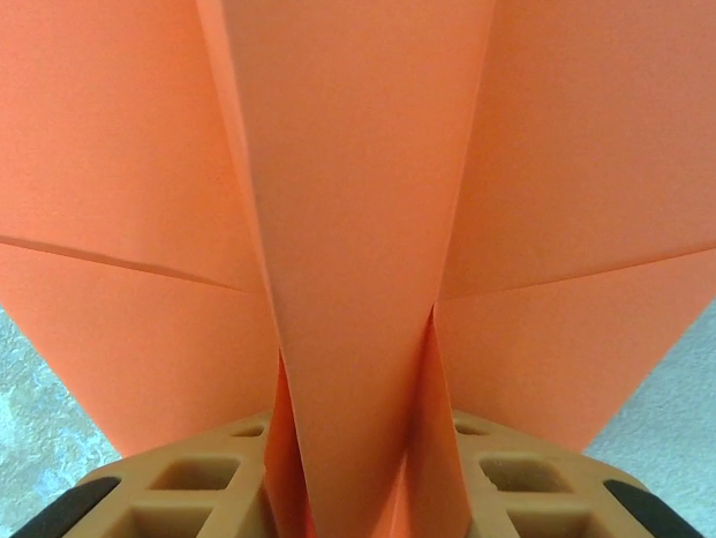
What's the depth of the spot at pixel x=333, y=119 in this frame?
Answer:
It's roughly 6.2 cm from the lens.
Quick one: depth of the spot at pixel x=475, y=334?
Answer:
Somewhere near 8.5 cm.
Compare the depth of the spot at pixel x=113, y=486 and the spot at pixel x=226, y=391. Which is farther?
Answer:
The spot at pixel x=226, y=391 is further.
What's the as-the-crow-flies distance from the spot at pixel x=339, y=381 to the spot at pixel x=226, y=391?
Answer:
approx 2.8 cm
